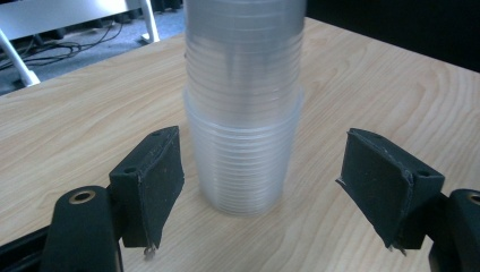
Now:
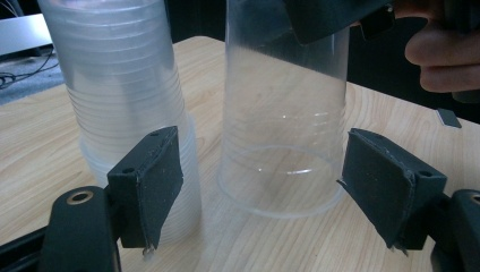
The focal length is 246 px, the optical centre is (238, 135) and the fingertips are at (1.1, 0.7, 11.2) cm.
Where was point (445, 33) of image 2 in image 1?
out of view
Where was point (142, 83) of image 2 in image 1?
[263, 43]
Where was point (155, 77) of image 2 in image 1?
[279, 40]
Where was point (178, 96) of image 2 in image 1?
[294, 63]
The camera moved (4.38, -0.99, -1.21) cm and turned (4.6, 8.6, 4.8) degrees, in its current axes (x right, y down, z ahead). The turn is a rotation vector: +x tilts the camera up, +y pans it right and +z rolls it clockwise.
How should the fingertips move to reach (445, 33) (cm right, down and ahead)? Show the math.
Same point in image 1: out of view, so can't triangulate
Depth by eye ≈ 13.7 cm
Right of the camera = (x − centre x) × depth / focal length = (445 − 238) × 13.7 / 246 = 11.5 cm
Down from the camera = (y − centre y) × depth / focal length = (33 − 135) × 13.7 / 246 = -5.7 cm
Offset = (right, down, depth) − fingertips = (11.5, -5.7, 13.7) − (1.1, 0.7, 11.2) = (10.4, -6.4, 2.5) cm
Between the fingers? no
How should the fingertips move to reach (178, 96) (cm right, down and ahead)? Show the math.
Same point in image 1: (294, 63)
Lens distortion: small
With the camera's turn undone = (294, 63) rotated by (-4.6, -8.6, -4.8) degrees = (250, 83)
Shift in x = 250 − 178 = 72 px
Pixels from centre = 250 − 238 = 12 px
Depth = (focal length × move right − pixels from centre × move ahead) / shift = (246 × 4.38 − 12 × (-1.21)) / 72 = (1077.48 − (-14.52)) / 72 = 1092 / 72 = 15.2 cm
Right of the camera = (x − centre x) × depth / focal length = (178 − 238) × 15.2 / 246 = -3.7 cm
Down from the camera = (y − centre y) × depth / focal length = (96 − 135) × 15.2 / 246 = -2.4 cm
Offset = (right, down, depth) − fingertips = (-3.7, -2.4, 15.2) − (1.1, 0.7, 11.2) = (-4.8, -3.1, 4.0) cm
Between the fingers? no
